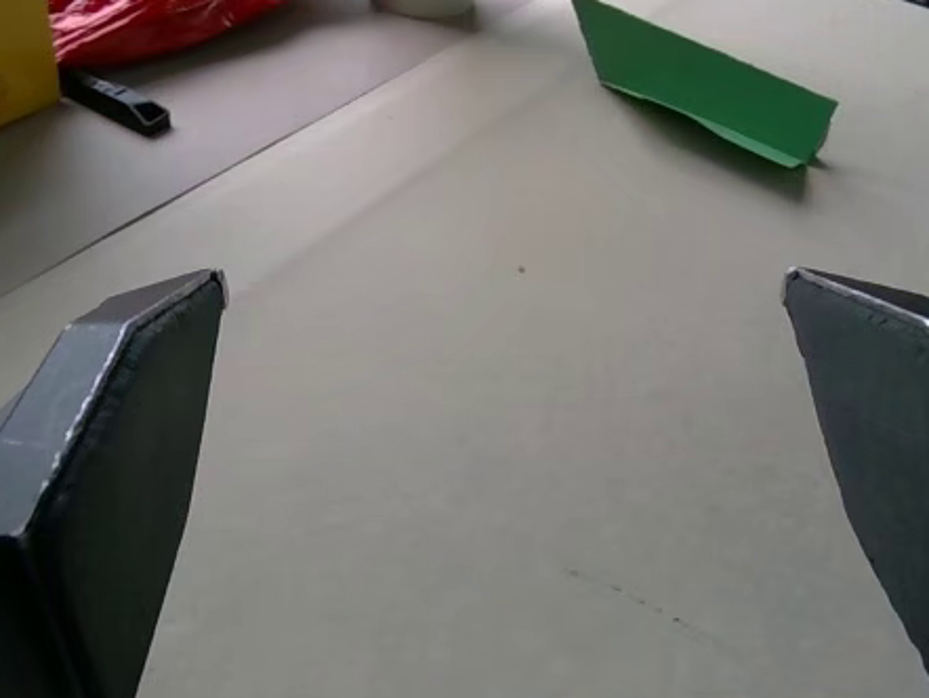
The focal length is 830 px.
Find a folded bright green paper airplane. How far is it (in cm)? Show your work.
Pixel: (703, 80)
Opposite edges: (583, 37), (825, 140)
Apparent size = √((825 - 583)² + (140 - 37)²) = 263 px
True size ≈ 11.8 cm
Distance = focal length · true size / apparent size = 830 · 11.8 / 263 = 37.2 cm
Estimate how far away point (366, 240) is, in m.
0.30
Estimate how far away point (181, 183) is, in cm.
32.1
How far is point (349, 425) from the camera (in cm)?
23.4
